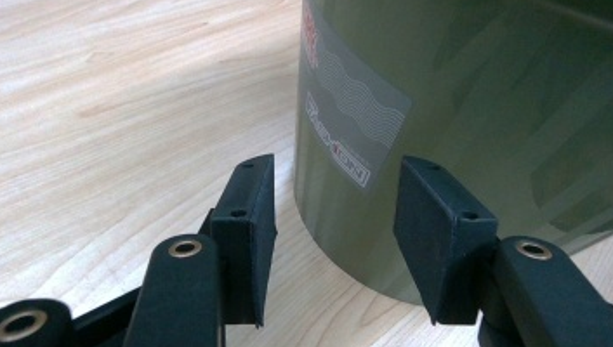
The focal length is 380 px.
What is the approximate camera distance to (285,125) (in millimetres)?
283

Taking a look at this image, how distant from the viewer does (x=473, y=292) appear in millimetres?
78

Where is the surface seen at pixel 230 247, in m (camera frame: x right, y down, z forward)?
(-0.016, 0.015, 0.077)

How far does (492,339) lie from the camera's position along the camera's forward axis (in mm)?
70

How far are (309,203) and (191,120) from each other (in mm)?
119

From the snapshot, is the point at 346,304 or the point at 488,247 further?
the point at 346,304

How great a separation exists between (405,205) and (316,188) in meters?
0.093

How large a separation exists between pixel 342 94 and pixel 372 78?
1.7 centimetres

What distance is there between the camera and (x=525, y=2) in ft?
0.261

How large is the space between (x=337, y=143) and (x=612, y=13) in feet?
0.307

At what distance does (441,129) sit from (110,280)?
18.1 centimetres

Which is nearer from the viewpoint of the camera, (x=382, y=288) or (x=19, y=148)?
(x=382, y=288)

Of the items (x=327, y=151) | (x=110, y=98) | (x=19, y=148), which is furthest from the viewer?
(x=110, y=98)

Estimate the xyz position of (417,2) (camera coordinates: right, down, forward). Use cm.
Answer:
(2.8, -4.2, 9.4)

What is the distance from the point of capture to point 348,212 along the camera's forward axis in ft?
0.575

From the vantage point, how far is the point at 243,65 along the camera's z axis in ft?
1.052

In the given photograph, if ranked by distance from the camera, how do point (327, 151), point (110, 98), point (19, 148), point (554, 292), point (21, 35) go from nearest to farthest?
point (554, 292)
point (327, 151)
point (19, 148)
point (110, 98)
point (21, 35)

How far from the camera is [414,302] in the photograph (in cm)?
20.9

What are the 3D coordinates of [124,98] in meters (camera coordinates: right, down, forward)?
(-0.135, -0.056, 0.276)

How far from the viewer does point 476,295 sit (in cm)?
7.8

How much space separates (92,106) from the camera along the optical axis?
0.266m

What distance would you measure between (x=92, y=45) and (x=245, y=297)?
1.013 ft

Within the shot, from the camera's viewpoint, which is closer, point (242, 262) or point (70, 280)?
point (242, 262)
